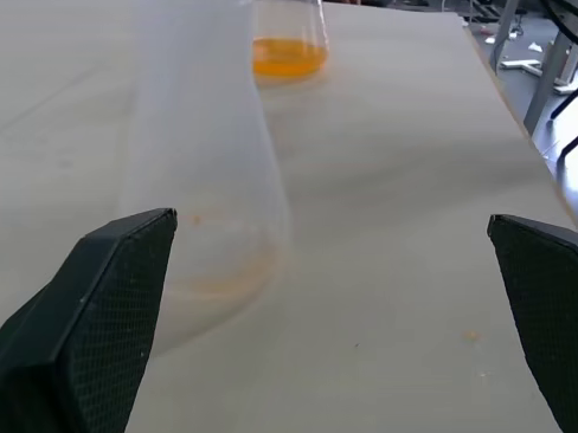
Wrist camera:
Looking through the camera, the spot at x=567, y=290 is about 7 cm away.
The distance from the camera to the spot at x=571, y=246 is 8 cm.
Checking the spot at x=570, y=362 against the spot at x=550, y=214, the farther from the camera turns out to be the spot at x=550, y=214.
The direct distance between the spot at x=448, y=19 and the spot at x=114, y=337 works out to 75 cm.
